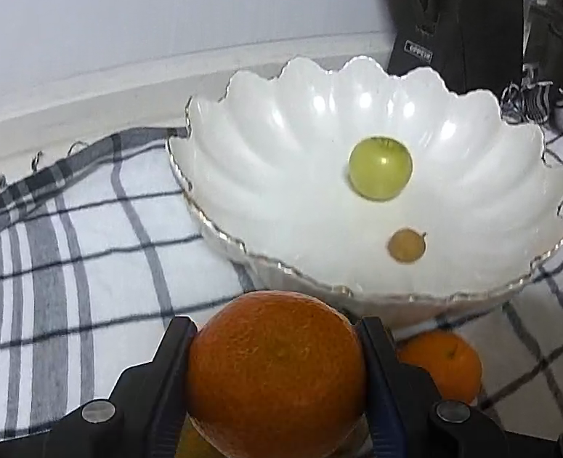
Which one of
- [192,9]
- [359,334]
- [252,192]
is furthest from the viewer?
[192,9]

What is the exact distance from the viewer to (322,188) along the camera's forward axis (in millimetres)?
354

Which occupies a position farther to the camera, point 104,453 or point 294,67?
point 294,67

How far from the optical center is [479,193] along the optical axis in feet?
1.124

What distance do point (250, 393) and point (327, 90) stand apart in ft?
1.156

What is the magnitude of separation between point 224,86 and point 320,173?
0.162m

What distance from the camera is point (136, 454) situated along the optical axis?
0.067m

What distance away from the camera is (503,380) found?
0.234 metres

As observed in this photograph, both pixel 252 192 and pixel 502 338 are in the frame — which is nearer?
pixel 502 338

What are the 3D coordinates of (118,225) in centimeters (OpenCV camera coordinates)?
(-12.5, -0.2, 32.6)

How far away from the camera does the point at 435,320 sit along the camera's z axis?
0.883 feet

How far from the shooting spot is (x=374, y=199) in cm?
34.1

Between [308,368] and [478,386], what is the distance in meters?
0.162

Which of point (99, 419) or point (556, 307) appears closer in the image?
point (99, 419)

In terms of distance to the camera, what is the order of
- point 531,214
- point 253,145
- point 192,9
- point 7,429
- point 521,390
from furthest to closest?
point 192,9, point 253,145, point 531,214, point 521,390, point 7,429

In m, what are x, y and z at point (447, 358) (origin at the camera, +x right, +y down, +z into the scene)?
(0.083, 0.065, 0.207)

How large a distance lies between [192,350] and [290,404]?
0.028 m

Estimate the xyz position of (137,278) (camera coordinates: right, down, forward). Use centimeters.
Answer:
(-9.6, 3.4, 28.9)

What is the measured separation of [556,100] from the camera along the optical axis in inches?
17.36

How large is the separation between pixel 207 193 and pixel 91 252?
0.097 meters

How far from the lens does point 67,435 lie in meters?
0.065

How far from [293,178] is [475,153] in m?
0.163

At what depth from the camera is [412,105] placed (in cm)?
39.2
